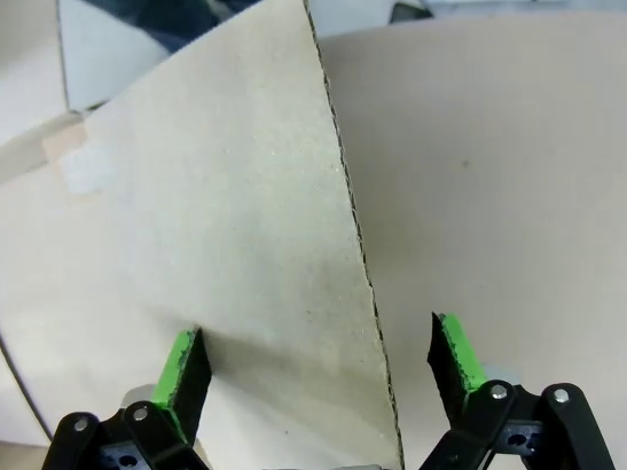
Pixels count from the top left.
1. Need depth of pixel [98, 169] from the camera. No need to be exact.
146 millimetres.
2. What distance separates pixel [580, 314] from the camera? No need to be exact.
276 millimetres.
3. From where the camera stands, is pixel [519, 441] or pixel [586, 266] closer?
Pixel [519, 441].
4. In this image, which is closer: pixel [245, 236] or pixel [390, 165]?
Pixel [245, 236].
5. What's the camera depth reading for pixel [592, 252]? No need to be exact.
264 millimetres.
